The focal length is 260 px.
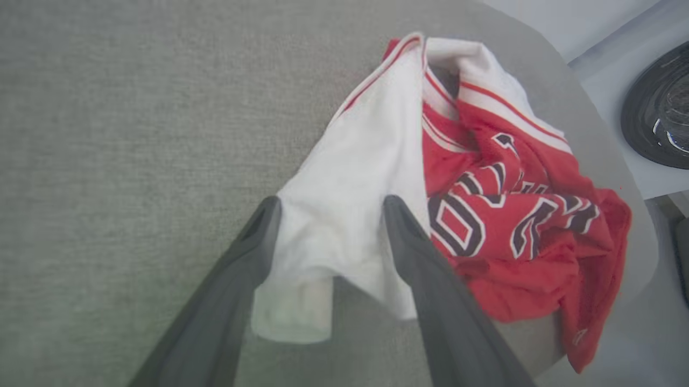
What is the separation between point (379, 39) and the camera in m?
0.226

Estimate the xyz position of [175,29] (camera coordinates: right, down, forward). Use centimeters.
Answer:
(-9.9, -9.2, 15.2)

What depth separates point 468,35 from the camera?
0.306 m

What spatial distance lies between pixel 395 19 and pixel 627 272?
1.285ft

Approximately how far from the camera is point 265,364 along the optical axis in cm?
12.0

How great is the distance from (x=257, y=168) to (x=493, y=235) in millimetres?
131

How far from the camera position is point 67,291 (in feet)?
0.321

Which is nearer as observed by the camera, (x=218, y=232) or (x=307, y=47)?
(x=218, y=232)

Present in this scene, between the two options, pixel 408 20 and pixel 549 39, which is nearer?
pixel 408 20

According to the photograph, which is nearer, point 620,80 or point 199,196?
point 199,196

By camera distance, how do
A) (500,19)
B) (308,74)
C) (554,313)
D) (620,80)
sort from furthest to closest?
1. (620,80)
2. (500,19)
3. (554,313)
4. (308,74)

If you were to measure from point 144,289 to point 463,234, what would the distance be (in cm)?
14.9

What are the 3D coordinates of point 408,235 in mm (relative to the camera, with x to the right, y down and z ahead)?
(21, 16, 82)

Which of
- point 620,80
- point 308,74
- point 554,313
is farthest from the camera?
point 620,80

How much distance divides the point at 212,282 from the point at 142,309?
2.76 inches

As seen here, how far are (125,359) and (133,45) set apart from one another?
0.502 ft

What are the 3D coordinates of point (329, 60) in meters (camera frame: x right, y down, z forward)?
(-0.009, -0.091, 0.192)

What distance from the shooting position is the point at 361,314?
146mm

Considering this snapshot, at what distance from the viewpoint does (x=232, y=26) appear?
0.169 meters

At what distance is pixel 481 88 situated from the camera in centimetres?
18.9

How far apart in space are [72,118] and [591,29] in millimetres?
1220

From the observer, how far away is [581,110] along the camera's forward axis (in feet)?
1.283

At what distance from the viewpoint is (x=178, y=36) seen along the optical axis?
151 millimetres
